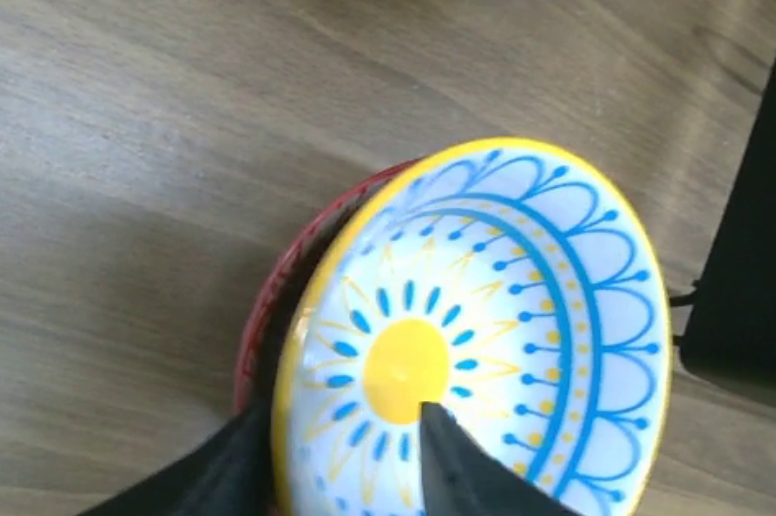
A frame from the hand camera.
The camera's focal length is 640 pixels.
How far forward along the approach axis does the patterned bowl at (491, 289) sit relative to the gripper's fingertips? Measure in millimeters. Around 42 mm.
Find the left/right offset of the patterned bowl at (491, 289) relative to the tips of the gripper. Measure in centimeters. Right by 3.9 cm.
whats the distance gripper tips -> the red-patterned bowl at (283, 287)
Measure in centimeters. Around 3.4 cm.
